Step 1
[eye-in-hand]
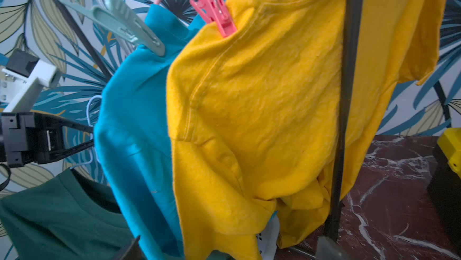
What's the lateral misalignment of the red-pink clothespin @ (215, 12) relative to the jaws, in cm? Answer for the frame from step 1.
Left by 1.2 centimeters
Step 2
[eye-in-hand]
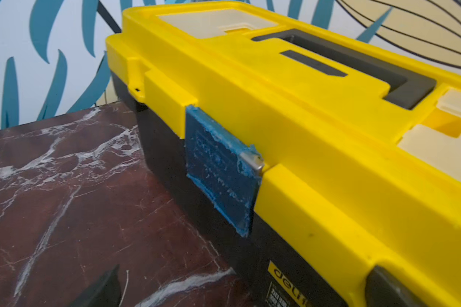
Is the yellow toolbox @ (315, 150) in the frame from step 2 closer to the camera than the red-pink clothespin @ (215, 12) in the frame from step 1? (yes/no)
Yes
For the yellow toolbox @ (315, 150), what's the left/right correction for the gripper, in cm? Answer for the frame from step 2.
Right by 2.8 centimeters
